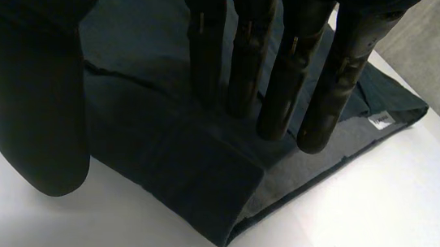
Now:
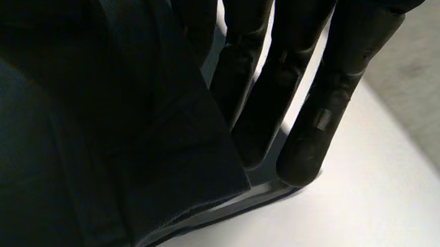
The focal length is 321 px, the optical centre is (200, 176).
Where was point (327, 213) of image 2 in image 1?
[433, 243]
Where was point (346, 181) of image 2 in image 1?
out of view
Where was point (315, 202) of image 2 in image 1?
[417, 227]
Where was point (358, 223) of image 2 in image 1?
out of view
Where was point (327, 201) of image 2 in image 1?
[429, 228]
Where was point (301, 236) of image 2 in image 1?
out of view
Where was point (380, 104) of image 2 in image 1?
out of view
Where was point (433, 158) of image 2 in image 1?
out of view
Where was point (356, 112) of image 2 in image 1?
[432, 144]
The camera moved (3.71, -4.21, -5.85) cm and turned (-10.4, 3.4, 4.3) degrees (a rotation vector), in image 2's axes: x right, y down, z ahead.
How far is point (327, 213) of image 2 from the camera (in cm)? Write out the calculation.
Match in image 1: (433, 243)
Lens distortion: small
Without the rotation = (433, 243) rotated by (10.4, -3.4, -4.3) degrees = (404, 167)
Parallax in x = 404 - 327 = 77 px
Pixels from centre = 404 - 200 = 204 px
Depth = (focal length · move right - pixels from centre · move ahead) / parallax = (321 · 3.71 - 204 · (-5.85)) / 77 = (1190.91 - (-1193.4)) / 77 = 2384.31 / 77 = 31.0 cm
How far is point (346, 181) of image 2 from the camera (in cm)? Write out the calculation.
Match in image 1: out of view, so can't triangulate
Estimated depth ≈ 35.0 cm
